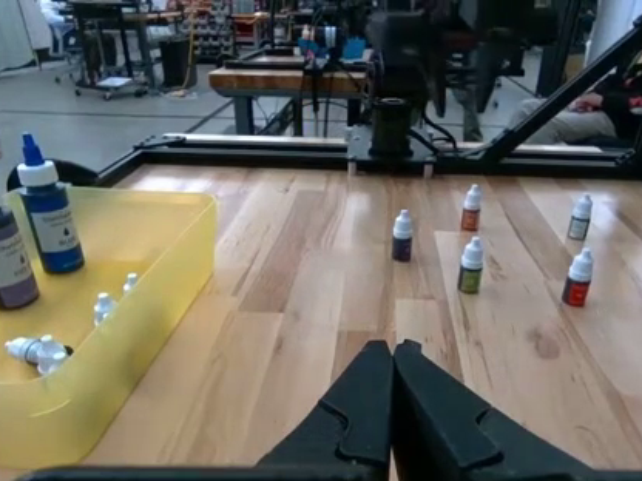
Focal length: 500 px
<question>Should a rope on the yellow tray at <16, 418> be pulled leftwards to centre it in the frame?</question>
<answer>No</answer>
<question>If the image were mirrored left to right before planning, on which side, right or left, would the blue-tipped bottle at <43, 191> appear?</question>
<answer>Right</answer>
